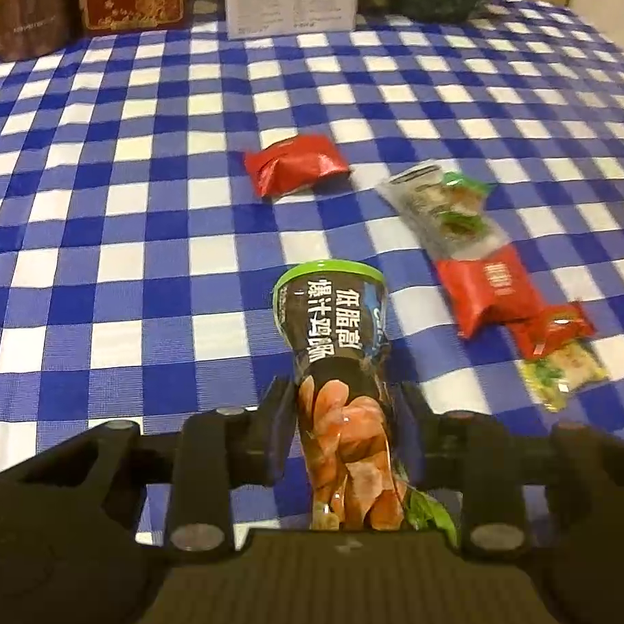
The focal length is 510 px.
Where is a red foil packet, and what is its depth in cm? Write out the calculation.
Location: (295, 163)
Edge pixels: (249, 178), (341, 152)
Size in the image = √((341 - 249)² + (178 - 152)²) = 96 px
Actual size ≈ 6.2 cm
Depth = focal length · actual size / size in the image = 510 · 6.2 / 96 = 32.9 cm
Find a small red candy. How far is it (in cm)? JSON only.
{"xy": [553, 328], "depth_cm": 25.3}
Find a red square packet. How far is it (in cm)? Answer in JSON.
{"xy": [488, 289], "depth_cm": 26.1}
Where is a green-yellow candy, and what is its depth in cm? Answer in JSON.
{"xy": [563, 375], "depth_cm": 24.5}
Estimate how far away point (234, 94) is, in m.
0.407
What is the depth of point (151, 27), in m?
0.471
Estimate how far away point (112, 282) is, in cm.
26.9
